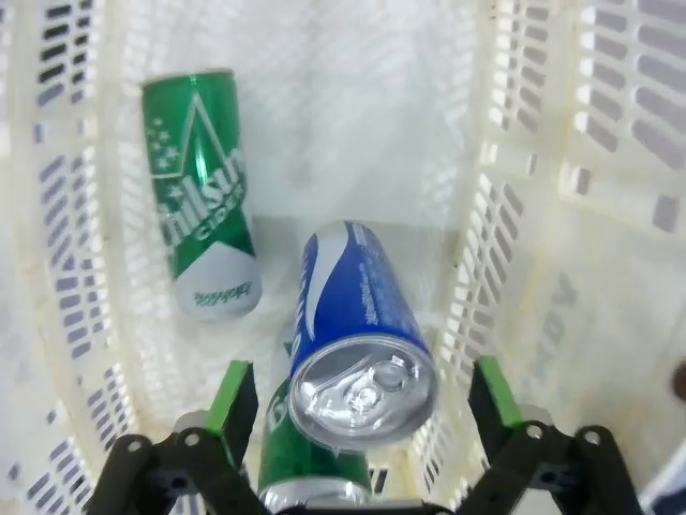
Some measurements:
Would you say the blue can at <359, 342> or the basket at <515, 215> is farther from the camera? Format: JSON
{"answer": "basket"}
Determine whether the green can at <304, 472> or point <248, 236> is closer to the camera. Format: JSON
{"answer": "green can at <304, 472>"}
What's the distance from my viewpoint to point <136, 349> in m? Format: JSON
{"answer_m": 0.263}
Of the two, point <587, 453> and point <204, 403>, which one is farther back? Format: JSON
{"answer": "point <204, 403>"}
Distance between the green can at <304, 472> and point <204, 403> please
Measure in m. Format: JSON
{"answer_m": 0.173}
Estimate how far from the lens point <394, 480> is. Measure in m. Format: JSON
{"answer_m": 0.283}
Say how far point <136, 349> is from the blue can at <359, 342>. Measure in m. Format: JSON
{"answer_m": 0.221}
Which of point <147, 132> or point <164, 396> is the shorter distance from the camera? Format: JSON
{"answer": "point <147, 132>"}
